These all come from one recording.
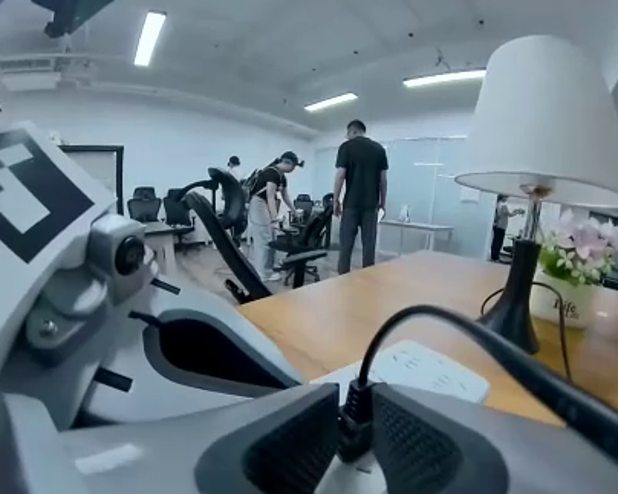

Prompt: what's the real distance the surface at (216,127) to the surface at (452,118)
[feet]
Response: 14.8 feet

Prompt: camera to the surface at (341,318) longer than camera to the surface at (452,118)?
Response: No

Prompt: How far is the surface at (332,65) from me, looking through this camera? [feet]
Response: 12.3 feet

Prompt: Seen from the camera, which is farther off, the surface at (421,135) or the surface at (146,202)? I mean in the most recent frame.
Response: The surface at (421,135)

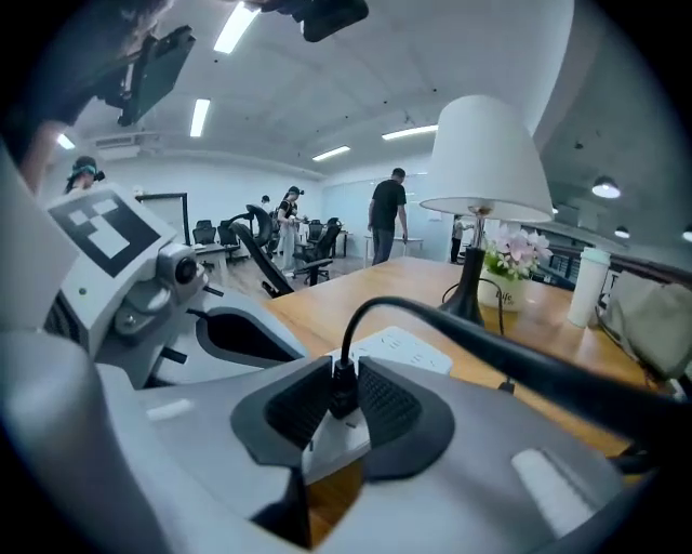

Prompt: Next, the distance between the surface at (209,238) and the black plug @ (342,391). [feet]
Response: 13.1 feet

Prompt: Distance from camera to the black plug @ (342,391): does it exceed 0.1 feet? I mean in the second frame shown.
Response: Yes

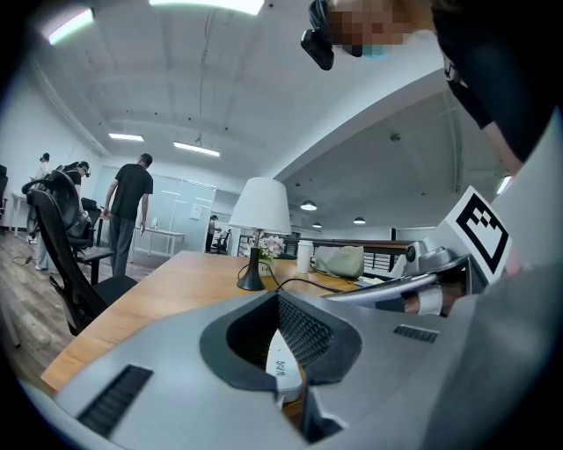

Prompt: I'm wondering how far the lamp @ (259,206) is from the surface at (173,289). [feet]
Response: 1.1 feet

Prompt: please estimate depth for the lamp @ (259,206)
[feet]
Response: 1.2 feet

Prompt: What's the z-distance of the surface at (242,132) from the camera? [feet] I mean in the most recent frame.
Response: 10.0 feet

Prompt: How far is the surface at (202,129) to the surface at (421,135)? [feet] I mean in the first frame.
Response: 13.8 feet

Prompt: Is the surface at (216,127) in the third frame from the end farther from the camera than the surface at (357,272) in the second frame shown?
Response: Yes

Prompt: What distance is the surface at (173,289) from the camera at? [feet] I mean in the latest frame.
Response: 0.9 feet

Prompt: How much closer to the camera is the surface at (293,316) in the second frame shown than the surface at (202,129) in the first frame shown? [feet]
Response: 13.2 feet

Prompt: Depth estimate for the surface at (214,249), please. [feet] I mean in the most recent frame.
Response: 15.9 feet

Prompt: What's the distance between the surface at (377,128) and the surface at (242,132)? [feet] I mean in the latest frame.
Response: 10.3 feet

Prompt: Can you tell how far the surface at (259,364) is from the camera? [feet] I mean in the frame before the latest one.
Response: 0.3 feet

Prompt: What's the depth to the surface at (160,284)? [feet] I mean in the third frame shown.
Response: 0.9 feet

